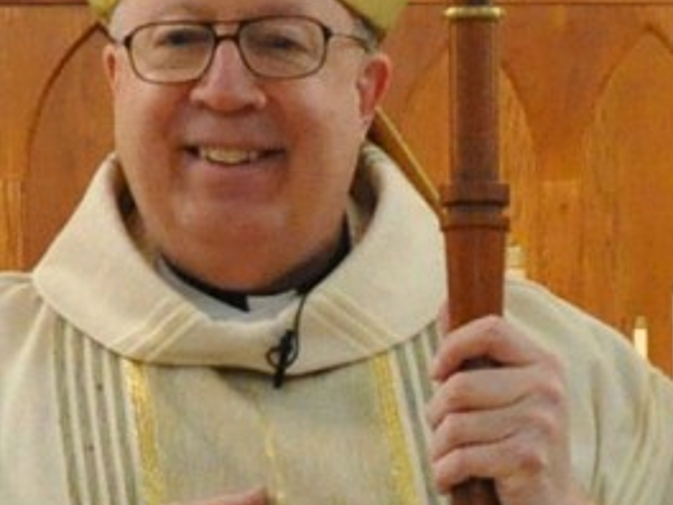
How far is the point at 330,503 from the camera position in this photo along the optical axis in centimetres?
387

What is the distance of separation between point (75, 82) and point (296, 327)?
18.1ft

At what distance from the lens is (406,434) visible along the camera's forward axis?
3.94 metres

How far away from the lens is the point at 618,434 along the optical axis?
3.95 meters

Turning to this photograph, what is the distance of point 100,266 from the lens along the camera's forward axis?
3.98m

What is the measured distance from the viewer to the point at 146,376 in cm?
393

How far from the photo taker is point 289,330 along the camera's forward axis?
154 inches

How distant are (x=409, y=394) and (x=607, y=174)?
18.1 feet

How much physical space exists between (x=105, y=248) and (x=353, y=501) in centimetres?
41

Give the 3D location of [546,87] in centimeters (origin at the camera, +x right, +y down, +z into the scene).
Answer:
(57, -44, 946)

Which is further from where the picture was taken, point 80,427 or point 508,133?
point 508,133

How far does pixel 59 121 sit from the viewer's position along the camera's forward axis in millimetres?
9360

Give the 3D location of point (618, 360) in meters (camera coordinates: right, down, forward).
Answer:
(0.32, 0.12, 4.02)

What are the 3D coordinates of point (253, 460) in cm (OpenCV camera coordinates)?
(-9, 23, 389)

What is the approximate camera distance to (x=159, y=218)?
390 cm

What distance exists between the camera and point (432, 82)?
9.38 metres

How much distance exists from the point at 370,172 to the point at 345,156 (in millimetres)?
228

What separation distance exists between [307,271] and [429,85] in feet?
17.8

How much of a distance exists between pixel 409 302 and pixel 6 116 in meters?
5.46

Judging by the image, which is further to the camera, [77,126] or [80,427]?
[77,126]
